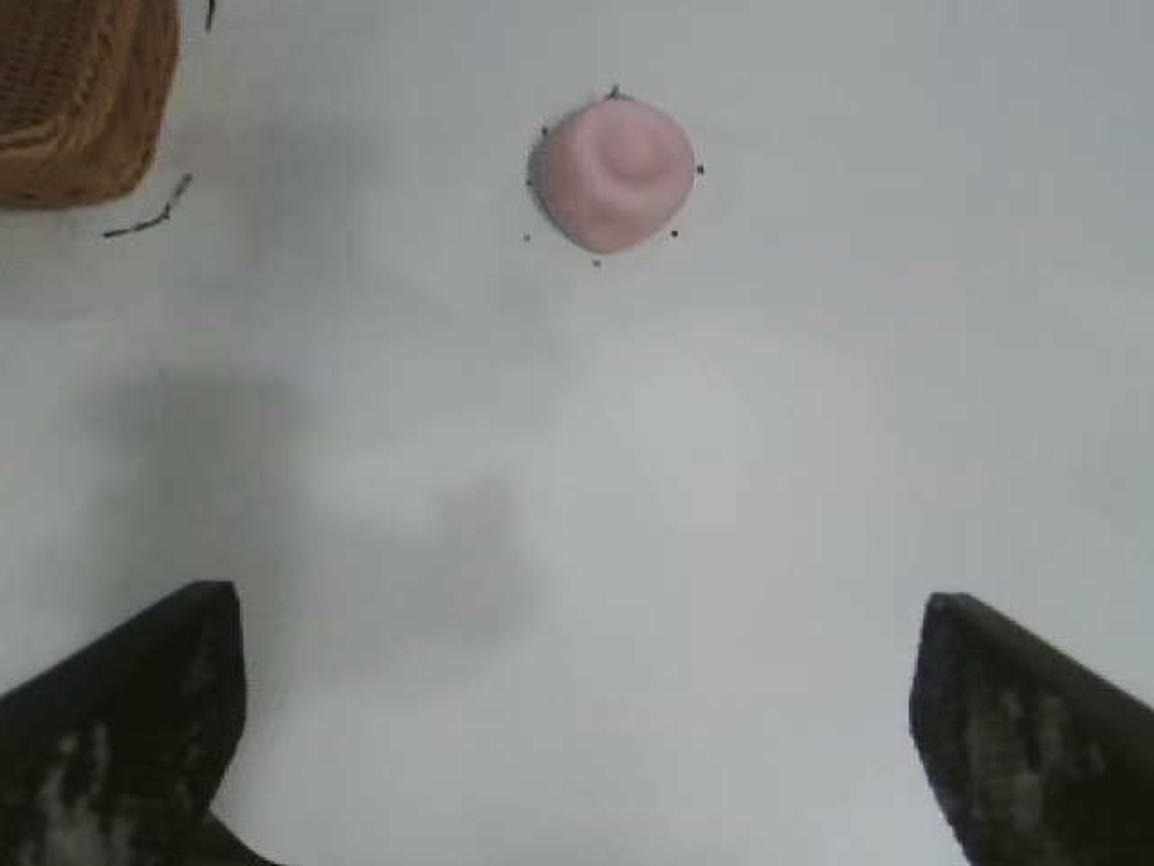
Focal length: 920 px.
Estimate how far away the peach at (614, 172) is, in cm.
33.4
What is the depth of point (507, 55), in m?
0.36
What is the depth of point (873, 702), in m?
0.32
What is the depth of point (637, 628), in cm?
32.7
